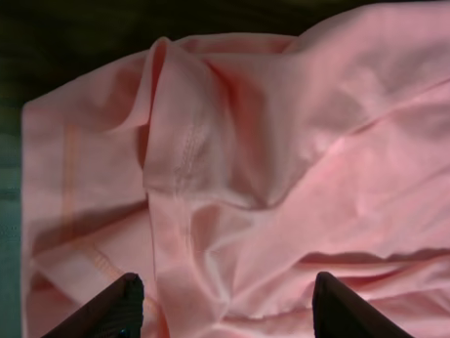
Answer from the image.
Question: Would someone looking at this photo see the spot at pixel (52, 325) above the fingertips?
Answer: No.

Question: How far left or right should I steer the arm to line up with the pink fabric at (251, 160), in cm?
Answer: Approximately 1.3 centimetres right.

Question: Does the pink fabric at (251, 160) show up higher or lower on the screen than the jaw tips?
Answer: The pink fabric at (251, 160) is higher in the picture.

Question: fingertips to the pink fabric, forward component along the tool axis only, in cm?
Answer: 5.6 centimetres in the pointing direction.

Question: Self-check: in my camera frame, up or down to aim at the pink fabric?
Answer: Up, in the camera frame.

